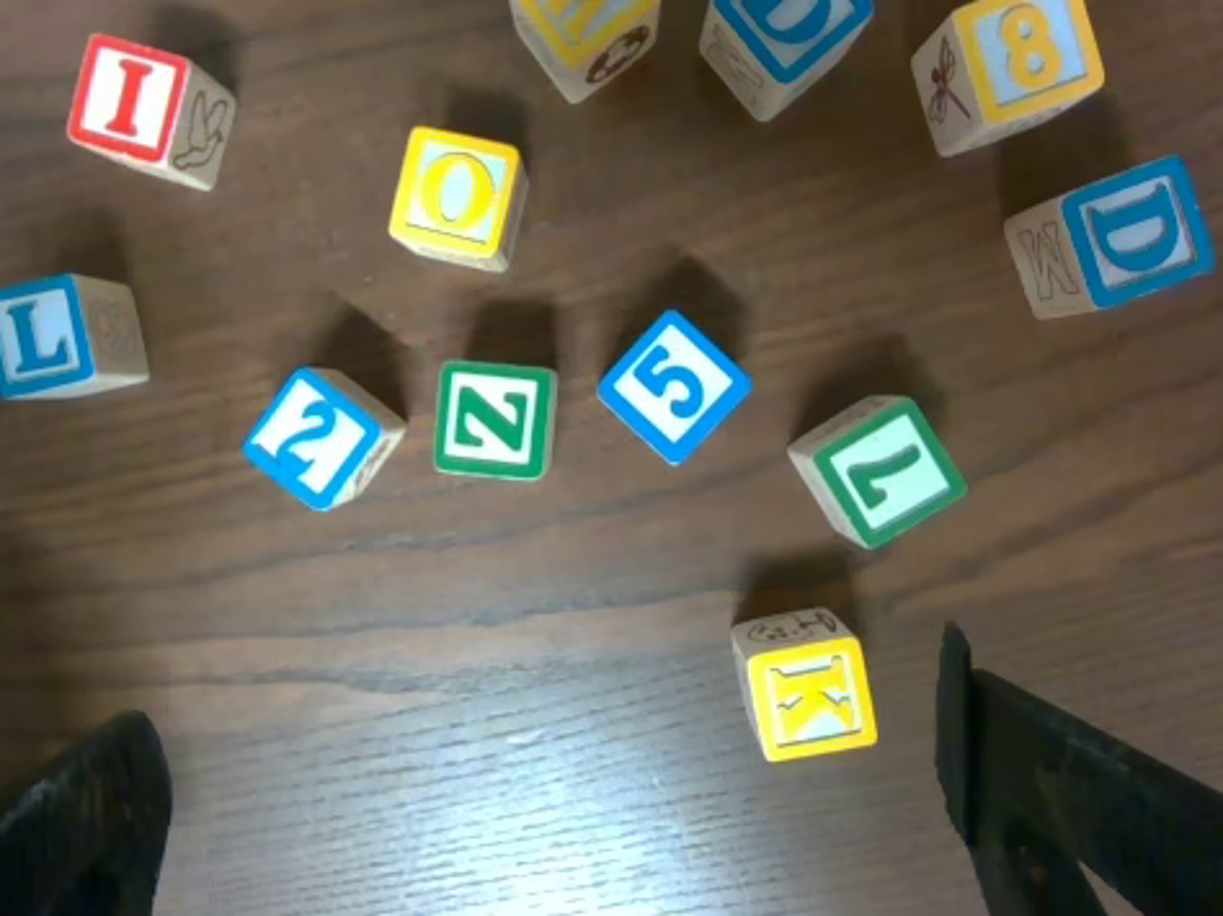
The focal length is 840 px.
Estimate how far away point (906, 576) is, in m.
0.247
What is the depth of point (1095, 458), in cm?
24.0
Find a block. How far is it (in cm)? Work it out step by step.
Position in the image: (60, 321)
Opposite edges: (51, 280), (75, 396)
Size in pixels = √((75 - 51)² + (396 - 280)²) = 118 px
Real size ≈ 3.3 cm
Distance = focal length · real size / size in pixels = 840 · 3.3 / 118 = 23.5 cm
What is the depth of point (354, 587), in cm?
26.2
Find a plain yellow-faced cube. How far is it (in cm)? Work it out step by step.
Position in the image: (463, 192)
Opposite edges: (398, 185), (519, 212)
Size in pixels = √((519 - 398)² + (212 - 185)²) = 124 px
Real size ≈ 3.3 cm
Distance = focal length · real size / size in pixels = 840 · 3.3 / 124 = 22.4 cm
